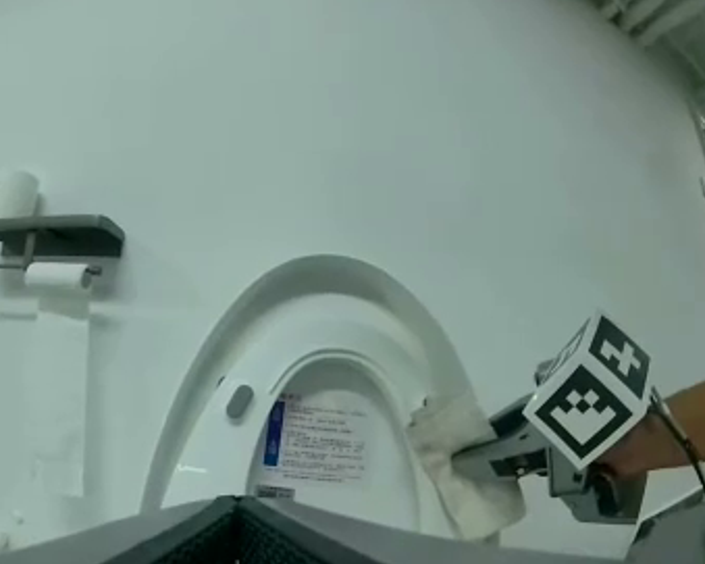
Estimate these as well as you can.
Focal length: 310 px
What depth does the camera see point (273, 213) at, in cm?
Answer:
55.8 cm
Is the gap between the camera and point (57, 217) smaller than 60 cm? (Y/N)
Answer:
Y
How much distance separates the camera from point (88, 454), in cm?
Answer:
36.8 cm
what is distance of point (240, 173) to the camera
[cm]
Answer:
55.2 cm
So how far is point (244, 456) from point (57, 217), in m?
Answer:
0.465 m
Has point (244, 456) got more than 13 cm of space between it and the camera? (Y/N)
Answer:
Y
